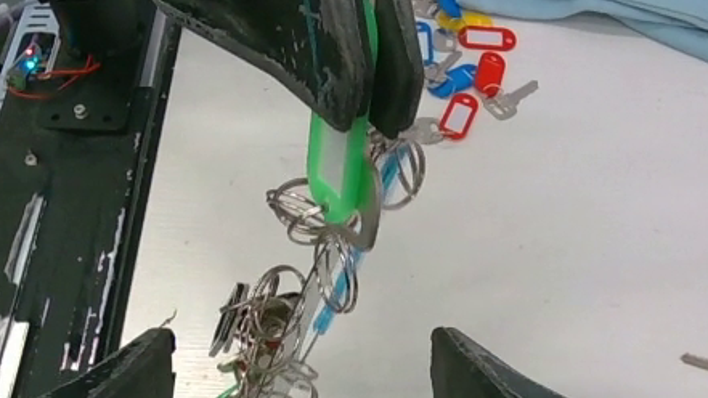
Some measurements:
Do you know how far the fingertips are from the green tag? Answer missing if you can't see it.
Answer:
About 42mm.
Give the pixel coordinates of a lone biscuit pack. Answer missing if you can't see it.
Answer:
missing
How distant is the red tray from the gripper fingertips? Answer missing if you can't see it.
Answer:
missing
